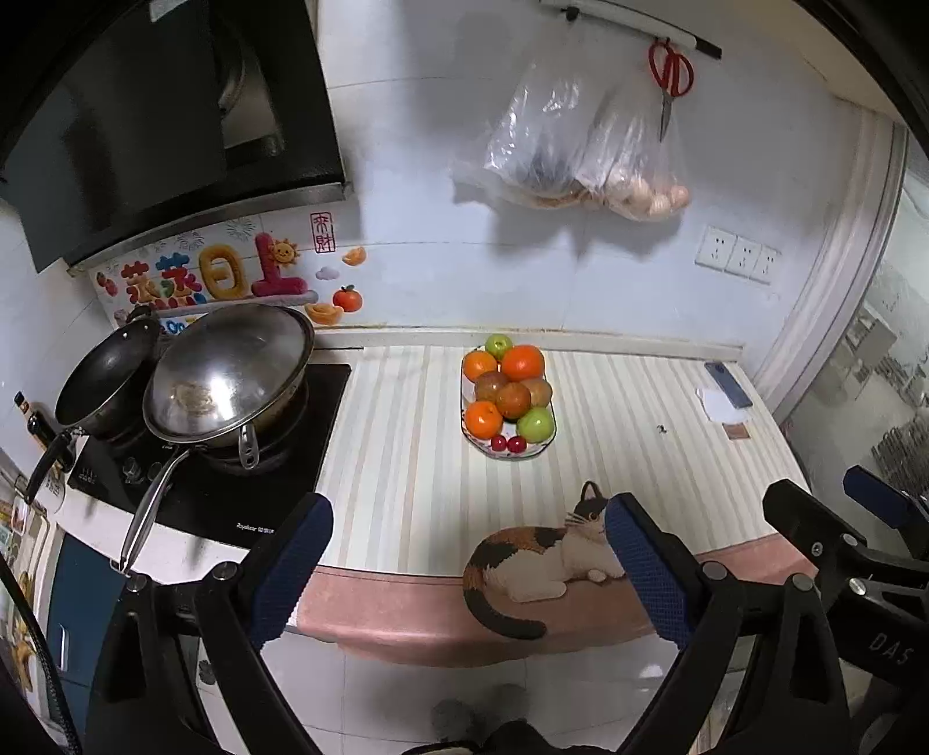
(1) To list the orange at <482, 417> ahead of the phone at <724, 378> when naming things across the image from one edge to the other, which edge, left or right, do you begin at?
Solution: left
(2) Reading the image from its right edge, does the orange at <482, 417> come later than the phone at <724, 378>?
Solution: yes
